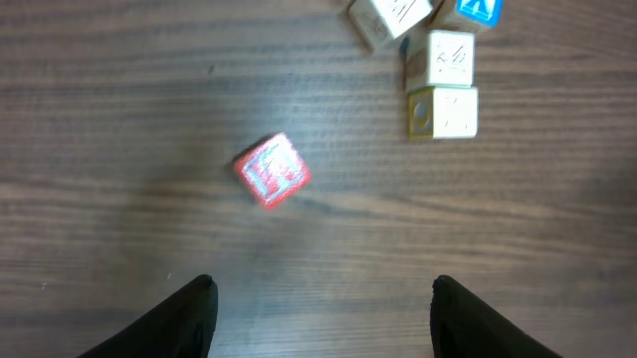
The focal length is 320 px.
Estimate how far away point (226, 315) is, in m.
0.20
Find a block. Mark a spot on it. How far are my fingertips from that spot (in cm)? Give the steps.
Where the fingertips would meet: pixel (316, 294), depth ≈ 9.5 cm
Block: pixel (271, 168), depth ≈ 16.6 cm
Ahead = object depth - fingertip depth = 16.6 - 9.5 = 7.1 cm
Right of the fingertips ≈ -2.4 cm
Down from the fingertips ≈ -4.0 cm
Straight-line distance = √(ahead² + right² + down²) = √(7.1² + (-2.4)² + (-4.0)²) = 8.5 cm
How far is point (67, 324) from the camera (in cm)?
17.5
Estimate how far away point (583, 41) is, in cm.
25.0
